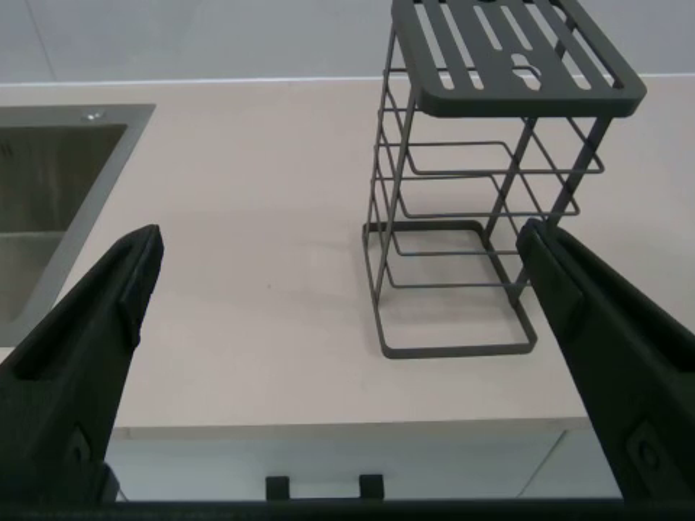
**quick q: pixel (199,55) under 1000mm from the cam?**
Yes

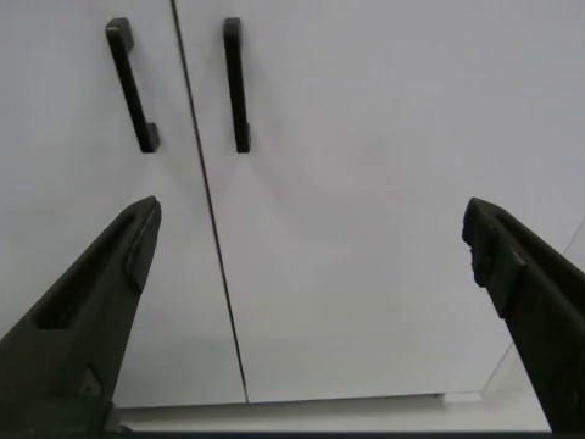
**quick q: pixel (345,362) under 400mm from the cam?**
No

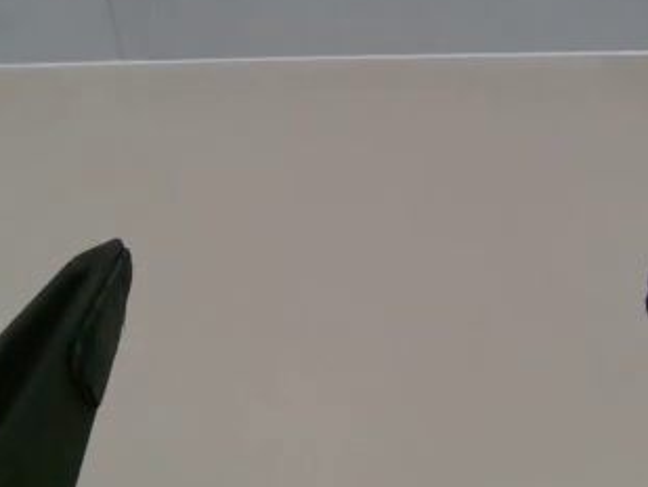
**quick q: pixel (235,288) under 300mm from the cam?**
No

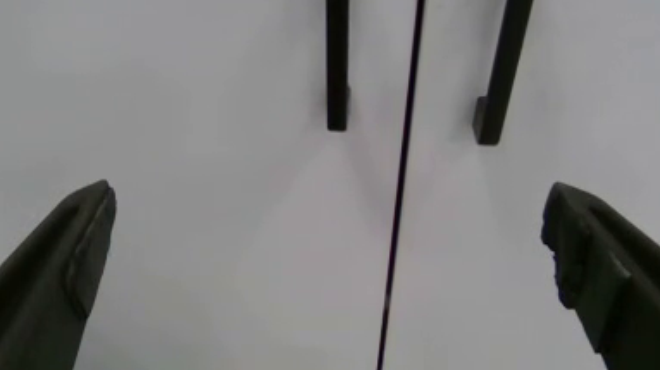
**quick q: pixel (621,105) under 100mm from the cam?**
No

